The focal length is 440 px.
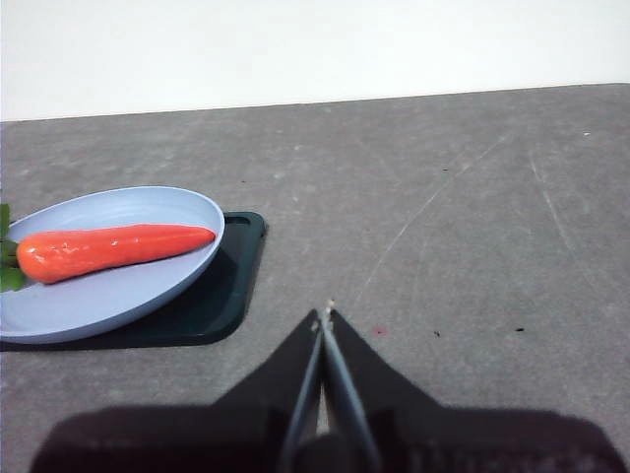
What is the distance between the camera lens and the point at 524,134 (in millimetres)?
551

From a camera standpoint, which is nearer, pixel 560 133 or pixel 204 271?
pixel 204 271

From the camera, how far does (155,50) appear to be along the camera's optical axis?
690mm

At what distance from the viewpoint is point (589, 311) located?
0.953ft

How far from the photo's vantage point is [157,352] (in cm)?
28.9

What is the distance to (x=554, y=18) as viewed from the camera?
65.7 centimetres

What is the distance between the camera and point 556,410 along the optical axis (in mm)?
234

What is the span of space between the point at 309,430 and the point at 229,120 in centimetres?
63.5

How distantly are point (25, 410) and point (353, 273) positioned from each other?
0.743 feet

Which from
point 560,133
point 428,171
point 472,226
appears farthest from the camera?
point 560,133

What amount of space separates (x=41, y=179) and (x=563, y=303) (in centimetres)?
56.2

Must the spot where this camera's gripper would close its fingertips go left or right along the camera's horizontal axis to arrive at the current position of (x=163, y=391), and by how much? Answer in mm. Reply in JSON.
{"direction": "left", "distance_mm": 95}

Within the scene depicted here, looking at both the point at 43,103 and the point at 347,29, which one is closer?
the point at 347,29

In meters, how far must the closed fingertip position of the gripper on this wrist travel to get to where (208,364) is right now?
0.178

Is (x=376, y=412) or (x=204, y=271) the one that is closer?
(x=376, y=412)

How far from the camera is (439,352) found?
27.2 cm

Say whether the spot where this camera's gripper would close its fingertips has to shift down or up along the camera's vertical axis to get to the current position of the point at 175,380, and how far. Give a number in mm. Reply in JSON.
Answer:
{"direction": "down", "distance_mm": 58}

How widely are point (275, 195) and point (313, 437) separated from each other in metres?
0.368

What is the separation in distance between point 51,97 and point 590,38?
852 millimetres

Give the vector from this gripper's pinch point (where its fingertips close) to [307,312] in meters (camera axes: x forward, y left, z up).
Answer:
(0.187, 0.012, -0.025)

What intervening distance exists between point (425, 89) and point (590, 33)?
0.820ft

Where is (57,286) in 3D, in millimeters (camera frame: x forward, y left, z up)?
(337, 200, -39)

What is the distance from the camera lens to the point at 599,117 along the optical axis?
0.578m

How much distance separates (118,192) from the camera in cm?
41.7

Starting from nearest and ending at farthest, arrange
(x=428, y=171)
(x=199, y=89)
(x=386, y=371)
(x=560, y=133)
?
(x=386, y=371)
(x=428, y=171)
(x=560, y=133)
(x=199, y=89)

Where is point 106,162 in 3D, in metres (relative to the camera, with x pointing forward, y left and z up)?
(0.571, 0.276, 0.094)

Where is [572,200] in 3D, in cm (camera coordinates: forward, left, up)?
(41.0, -22.9, 3.2)
